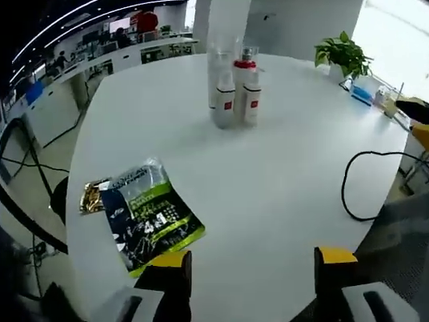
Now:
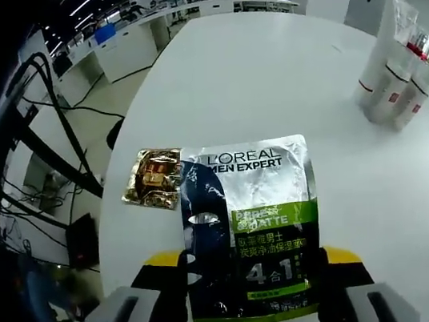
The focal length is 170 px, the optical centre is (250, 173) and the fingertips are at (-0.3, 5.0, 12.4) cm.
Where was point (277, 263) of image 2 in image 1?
[155, 217]
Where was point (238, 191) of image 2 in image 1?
[129, 193]
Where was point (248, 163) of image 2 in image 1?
[131, 178]
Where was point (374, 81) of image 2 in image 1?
[214, 100]
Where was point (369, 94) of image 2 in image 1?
[214, 111]
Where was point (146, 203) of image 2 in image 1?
[91, 210]
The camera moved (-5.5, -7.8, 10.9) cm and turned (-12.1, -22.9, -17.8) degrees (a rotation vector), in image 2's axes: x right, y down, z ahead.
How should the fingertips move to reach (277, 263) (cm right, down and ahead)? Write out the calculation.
Same point in image 1: (155, 217)
Lens distortion: significant, but it mostly cancels in the depth
Without the rotation = (155, 217) rotated by (12.1, 22.9, 17.8) degrees = (229, 160)
Shift in y = 160 - 263 = -103 px
Pixels from centre = 160 - 173 = -13 px
Depth = (focal length * move down - pixels from centre * move ahead) / shift = (170 * (-7.8) - (-13) * 10.9) / (-103) = (-1326 - (-141.7)) / (-103) = -1184.3 / (-103) = 11.5 cm
Right of the camera: about 2.1 cm
Down from the camera: about 6.7 cm
Offset = (right, down, depth) - fingertips = (2.1, 6.7, 11.5) - (-0.3, 5.0, 12.4) = (2.4, 1.7, -0.9) cm
Would the fingertips close on that exact spot? maybe
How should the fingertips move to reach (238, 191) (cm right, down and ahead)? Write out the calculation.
Same point in image 1: (129, 193)
Lens distortion: too large to triangulate
Estimated depth: about 13.3 cm
Right of the camera = (x - centre x) * depth / focal length = (238 - 250) * 13.3 / 170 = -0.9 cm
Down from the camera = (y - centre y) * depth / focal length = (191 - 173) * 13.3 / 170 = 1.4 cm
Offset = (right, down, depth) - fingertips = (-0.9, 1.4, 13.3) - (-0.3, 5.0, 12.4) = (-0.6, -3.6, 0.9) cm
Would the fingertips close on that exact spot? no
